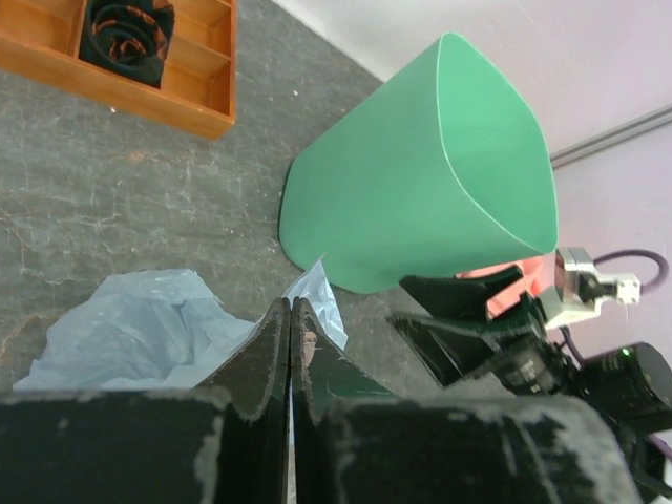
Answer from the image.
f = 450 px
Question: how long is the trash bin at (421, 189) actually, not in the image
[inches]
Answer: Based on the photo, the length of the trash bin at (421, 189) is estimated at 12.3 inches.

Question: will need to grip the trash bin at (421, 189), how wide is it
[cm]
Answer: The width of the trash bin at (421, 189) is 21.2 centimeters.

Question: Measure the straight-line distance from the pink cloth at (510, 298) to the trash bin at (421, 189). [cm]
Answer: Measured in 3D, the distance from the pink cloth at (510, 298) to the trash bin at (421, 189) is 16.1 centimeters.

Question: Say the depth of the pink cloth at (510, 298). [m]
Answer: The depth of the pink cloth at (510, 298) is 0.466 meters.

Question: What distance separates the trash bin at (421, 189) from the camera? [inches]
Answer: Relative to the camera, the trash bin at (421, 189) sits at a depth of 16.1 inches.

